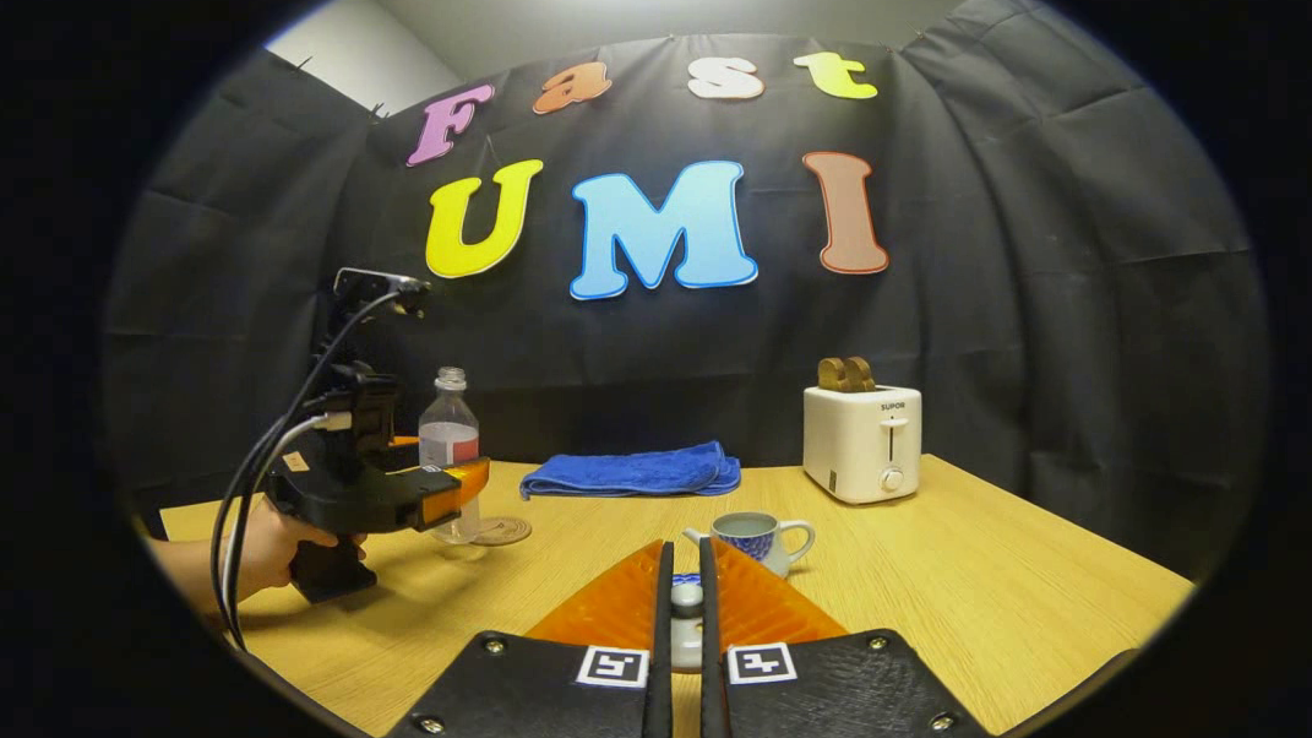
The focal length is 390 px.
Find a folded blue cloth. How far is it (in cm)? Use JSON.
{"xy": [631, 471], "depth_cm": 60.4}
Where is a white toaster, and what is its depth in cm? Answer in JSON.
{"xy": [864, 444], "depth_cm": 44.2}
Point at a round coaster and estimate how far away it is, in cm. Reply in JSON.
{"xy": [500, 531], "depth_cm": 40.6}
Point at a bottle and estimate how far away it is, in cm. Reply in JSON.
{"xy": [450, 432], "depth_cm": 29.6}
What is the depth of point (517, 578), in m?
0.308
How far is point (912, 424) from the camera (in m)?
0.436
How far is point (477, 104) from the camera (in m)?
0.776
